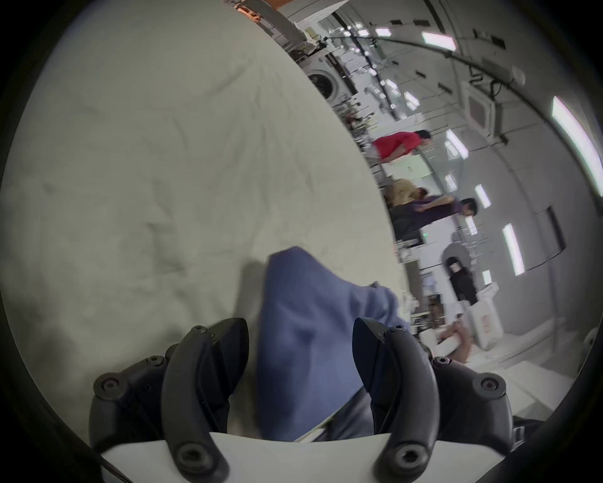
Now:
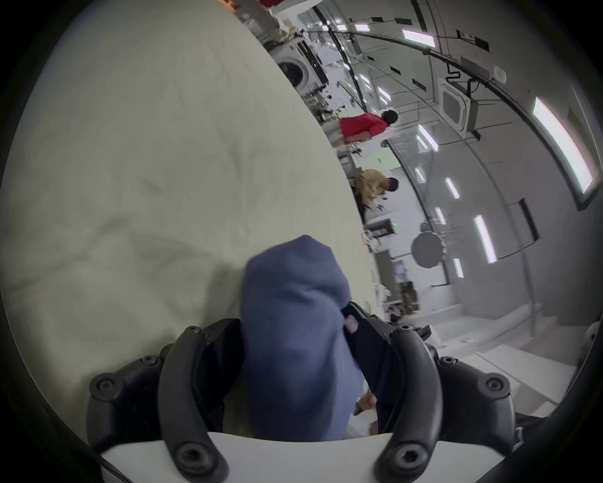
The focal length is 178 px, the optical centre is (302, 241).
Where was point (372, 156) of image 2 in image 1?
[402, 165]
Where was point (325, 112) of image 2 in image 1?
[355, 120]
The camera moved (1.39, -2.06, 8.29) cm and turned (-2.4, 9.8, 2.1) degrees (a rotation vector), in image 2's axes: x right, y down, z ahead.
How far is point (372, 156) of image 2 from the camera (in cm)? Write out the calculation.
Same point in image 1: (402, 165)
Lens distortion: too large to triangulate
Depth ~ 538.3 cm
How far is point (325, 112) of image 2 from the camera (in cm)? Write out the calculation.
Same point in image 1: (355, 120)
Lens distortion: too large to triangulate
Depth ~ 699.3 cm
